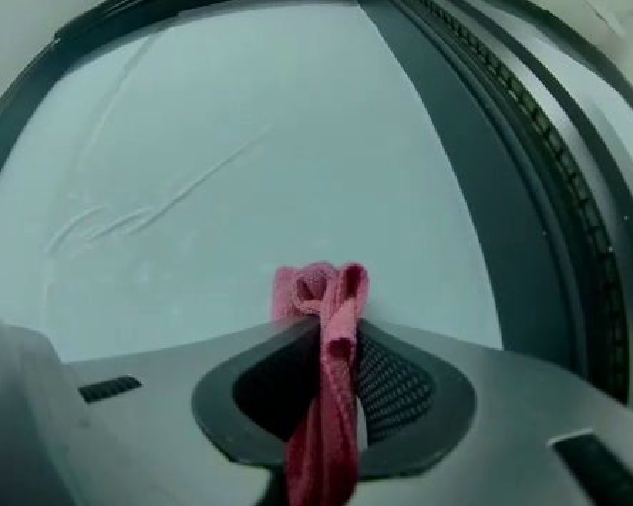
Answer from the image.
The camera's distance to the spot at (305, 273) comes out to 11.7 centimeters.
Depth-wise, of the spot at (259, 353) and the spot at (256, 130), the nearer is the spot at (259, 353).
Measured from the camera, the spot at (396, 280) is 13.8 centimeters away.
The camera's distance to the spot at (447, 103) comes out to 13.9 centimeters.
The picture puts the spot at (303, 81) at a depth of 18.5 centimeters.
